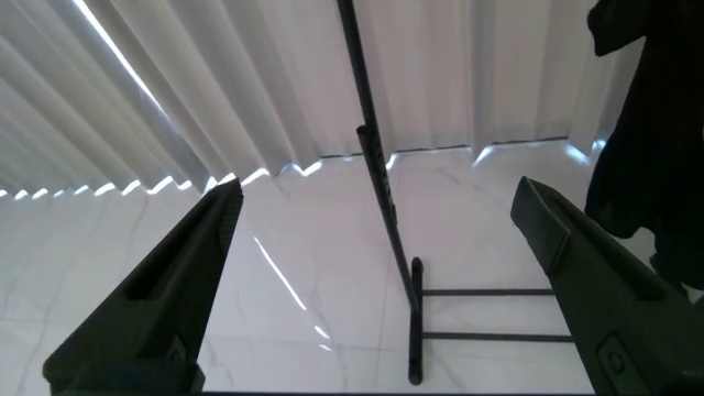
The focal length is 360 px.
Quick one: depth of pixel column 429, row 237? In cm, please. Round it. 133 centimeters, roughly.
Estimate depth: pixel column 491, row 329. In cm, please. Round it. I'd say 106 centimeters.
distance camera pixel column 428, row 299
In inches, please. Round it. Depth: 46 inches.
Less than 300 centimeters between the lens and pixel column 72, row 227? Yes.
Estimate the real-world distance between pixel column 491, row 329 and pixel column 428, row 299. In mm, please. That's roughly 206 millimeters.
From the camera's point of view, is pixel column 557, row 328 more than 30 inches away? Yes.
